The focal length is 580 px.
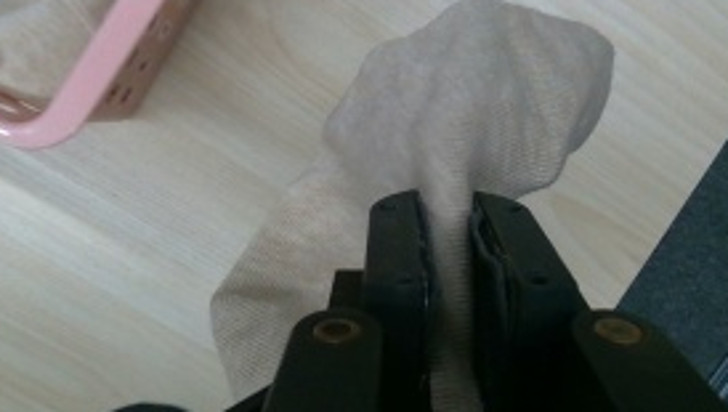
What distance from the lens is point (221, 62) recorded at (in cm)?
25.3

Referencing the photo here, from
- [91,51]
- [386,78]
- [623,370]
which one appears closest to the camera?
[623,370]

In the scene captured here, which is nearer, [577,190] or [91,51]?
[91,51]

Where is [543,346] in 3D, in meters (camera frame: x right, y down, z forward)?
(0.024, 0.019, 0.077)

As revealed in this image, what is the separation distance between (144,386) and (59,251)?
7.2 centimetres

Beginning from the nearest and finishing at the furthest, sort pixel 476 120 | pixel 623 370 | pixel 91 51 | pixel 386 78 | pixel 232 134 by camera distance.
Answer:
pixel 623 370
pixel 476 120
pixel 386 78
pixel 91 51
pixel 232 134

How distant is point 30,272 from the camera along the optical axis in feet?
0.859

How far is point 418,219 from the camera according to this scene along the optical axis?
106 millimetres

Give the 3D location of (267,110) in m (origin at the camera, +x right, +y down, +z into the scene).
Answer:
(-0.042, -0.042, 0.256)

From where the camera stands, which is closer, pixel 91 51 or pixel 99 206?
pixel 91 51

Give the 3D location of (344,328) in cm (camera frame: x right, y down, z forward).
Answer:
(-0.2, 1.6, 7.5)

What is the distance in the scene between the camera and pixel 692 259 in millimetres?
948

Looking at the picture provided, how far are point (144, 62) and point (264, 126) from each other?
0.055 m

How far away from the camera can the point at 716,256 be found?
0.949 m

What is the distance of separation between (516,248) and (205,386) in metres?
0.223

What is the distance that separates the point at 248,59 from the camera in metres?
0.253

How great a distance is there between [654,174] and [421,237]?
215 mm

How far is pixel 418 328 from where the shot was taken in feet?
0.261

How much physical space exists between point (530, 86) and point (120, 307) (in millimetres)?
211

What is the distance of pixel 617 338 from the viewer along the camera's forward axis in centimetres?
6.9

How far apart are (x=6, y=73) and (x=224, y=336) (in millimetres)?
111

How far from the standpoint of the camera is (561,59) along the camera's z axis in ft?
0.447

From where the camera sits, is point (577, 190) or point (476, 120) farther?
point (577, 190)
